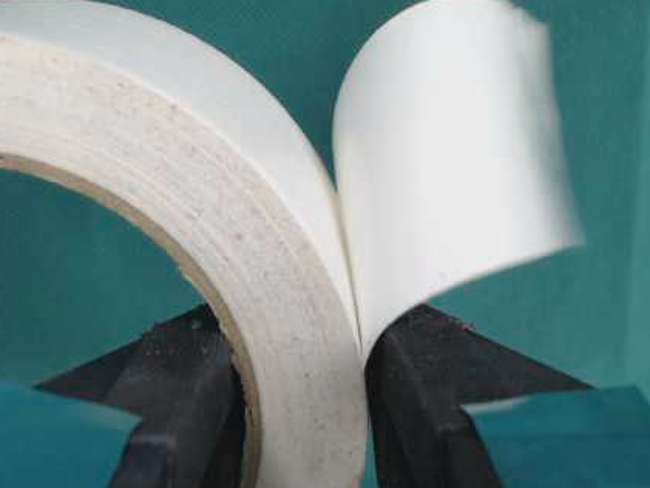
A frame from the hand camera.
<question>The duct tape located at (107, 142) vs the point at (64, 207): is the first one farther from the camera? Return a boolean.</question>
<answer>false</answer>
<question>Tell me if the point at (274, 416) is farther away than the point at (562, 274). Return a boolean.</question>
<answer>false</answer>
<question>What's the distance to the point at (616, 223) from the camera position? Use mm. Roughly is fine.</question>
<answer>274</answer>
